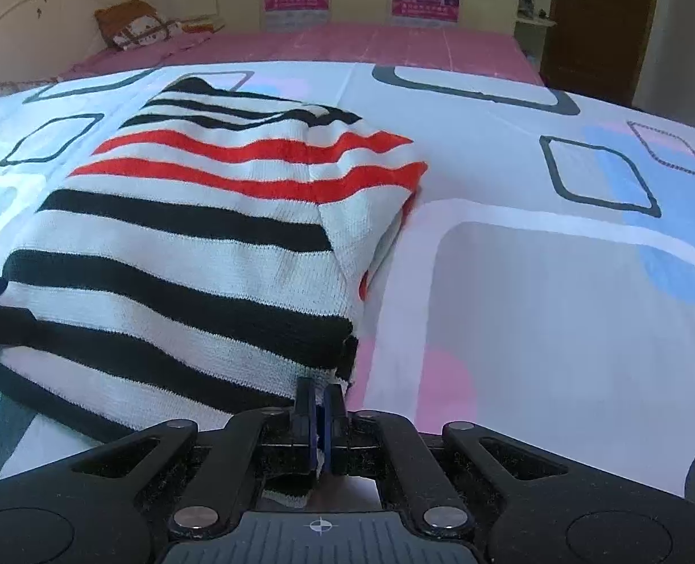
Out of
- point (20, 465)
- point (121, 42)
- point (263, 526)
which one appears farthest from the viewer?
point (121, 42)

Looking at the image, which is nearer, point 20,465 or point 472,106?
point 20,465

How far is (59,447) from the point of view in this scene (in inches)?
5.46

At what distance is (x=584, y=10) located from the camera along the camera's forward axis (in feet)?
6.867

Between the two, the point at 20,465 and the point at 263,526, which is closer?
the point at 263,526

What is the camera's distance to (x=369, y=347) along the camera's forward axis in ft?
0.610

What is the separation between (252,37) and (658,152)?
1857mm

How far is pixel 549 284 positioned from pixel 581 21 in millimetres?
3021

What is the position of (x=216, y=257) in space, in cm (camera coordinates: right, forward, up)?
(-6.3, 19.7, 1.2)

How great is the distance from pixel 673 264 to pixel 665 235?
0.119 feet

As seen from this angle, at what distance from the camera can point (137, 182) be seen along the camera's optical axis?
22.1 centimetres

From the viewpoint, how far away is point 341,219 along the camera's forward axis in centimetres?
21.7

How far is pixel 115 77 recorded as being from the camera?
1.703 ft

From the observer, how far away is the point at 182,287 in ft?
0.605

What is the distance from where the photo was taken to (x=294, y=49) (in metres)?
1.394

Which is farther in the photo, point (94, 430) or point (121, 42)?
point (121, 42)

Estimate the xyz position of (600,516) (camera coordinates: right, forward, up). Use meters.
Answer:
(0.041, 0.051, -0.037)

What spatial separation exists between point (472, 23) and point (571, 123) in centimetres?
220.4

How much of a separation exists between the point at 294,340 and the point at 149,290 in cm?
7.2

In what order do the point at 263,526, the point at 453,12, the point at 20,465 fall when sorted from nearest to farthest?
the point at 263,526
the point at 20,465
the point at 453,12

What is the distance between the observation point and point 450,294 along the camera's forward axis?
210 mm

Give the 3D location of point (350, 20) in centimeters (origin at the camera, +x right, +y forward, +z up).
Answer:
(3.6, 212.3, 150.8)

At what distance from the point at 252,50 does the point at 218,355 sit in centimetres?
171.4
